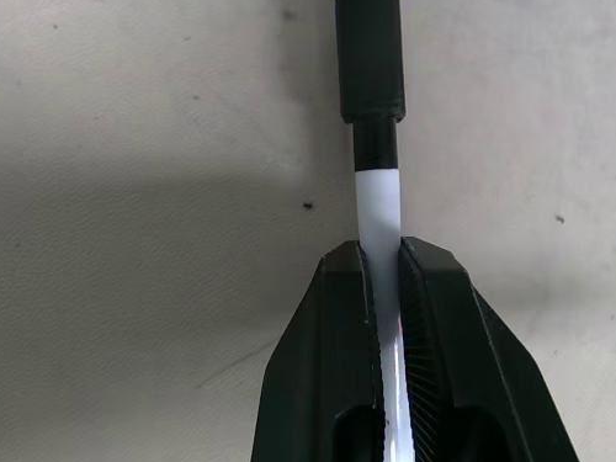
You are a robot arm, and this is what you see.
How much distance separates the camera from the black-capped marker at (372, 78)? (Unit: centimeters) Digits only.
8.9
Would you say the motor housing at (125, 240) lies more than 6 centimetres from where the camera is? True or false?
no motor housing in this image
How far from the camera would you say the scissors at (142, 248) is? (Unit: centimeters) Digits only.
not in view
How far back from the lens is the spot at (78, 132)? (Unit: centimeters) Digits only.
9.6
